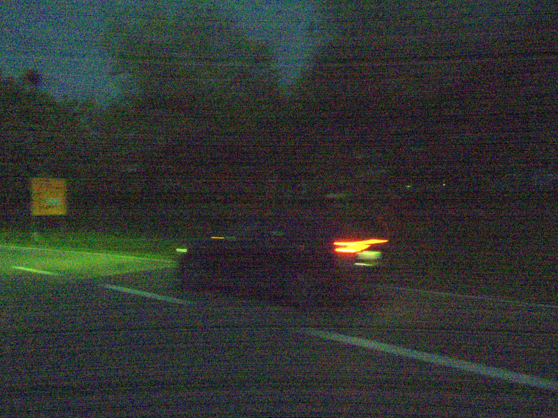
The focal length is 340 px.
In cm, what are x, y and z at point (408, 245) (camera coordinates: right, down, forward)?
(445, 121, 1157)

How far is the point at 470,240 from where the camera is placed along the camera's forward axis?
10.7 metres

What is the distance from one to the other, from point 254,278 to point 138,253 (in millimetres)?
12787

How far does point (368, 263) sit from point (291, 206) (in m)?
10.2

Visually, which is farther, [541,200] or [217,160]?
[217,160]

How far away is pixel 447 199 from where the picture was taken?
11.4 metres

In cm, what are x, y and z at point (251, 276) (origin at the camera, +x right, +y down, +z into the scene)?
(-51, 124, 650)

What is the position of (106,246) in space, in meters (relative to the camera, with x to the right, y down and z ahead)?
(-10.24, 2.15, 20.67)

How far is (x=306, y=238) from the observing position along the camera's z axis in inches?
280

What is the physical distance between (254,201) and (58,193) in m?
16.5

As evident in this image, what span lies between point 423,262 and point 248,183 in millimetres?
9066

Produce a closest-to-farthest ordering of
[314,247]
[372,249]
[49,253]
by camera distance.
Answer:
[372,249], [314,247], [49,253]

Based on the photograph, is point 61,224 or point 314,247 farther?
point 61,224

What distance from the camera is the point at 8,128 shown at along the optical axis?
111ft

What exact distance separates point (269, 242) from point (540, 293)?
6154 mm

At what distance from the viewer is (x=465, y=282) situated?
8.55m

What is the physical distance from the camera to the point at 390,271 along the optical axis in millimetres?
5455

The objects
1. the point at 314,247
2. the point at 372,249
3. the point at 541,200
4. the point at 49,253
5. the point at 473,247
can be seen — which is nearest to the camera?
the point at 372,249

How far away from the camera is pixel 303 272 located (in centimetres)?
581

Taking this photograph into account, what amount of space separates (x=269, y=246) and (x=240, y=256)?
2.34ft

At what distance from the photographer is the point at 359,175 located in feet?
51.8

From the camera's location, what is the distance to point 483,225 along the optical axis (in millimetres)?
11797

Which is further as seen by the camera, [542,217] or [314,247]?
[542,217]
